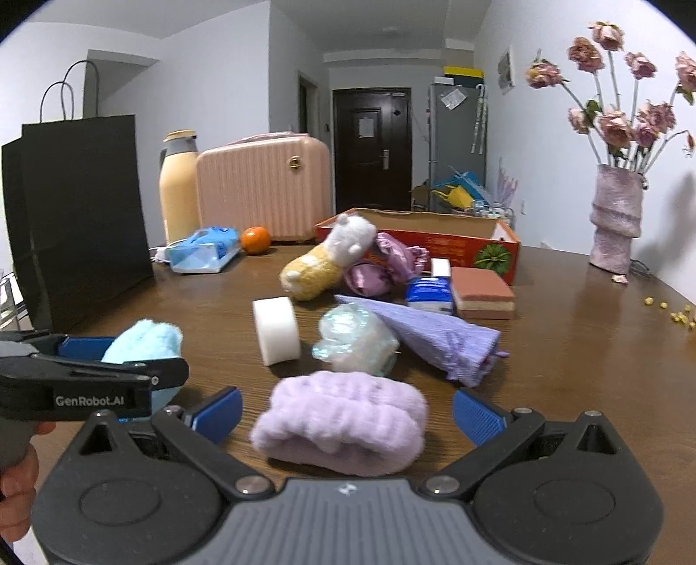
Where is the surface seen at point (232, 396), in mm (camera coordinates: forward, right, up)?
(120, -46, -33)

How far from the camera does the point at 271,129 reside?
2546mm

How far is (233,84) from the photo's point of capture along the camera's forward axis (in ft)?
7.606

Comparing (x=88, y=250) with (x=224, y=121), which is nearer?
(x=88, y=250)

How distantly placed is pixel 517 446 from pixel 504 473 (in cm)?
1.5

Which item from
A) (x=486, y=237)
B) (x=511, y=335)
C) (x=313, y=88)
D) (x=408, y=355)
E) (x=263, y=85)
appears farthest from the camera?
(x=313, y=88)

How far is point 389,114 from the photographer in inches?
161.98

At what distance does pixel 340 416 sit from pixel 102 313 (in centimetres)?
46.5

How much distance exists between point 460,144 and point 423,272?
286.6 cm

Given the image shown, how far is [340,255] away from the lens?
0.398m

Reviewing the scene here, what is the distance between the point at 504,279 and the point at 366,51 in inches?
186.82

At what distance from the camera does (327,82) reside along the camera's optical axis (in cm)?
391.3

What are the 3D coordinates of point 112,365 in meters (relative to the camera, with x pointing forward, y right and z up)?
(0.127, -0.117, -0.026)

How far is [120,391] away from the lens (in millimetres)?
116

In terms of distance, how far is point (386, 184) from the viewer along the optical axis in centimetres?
460.5

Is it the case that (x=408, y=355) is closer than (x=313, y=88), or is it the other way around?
(x=408, y=355)

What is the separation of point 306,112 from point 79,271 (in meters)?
4.147

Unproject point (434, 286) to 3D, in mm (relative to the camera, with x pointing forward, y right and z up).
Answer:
(388, 104, 34)

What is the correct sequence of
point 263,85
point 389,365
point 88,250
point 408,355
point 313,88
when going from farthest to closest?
point 313,88 → point 263,85 → point 88,250 → point 408,355 → point 389,365

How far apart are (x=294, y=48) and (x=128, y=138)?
3431 mm

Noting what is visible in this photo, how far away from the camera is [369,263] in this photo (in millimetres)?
412

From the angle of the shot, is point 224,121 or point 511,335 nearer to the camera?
point 511,335

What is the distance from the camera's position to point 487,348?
237 mm
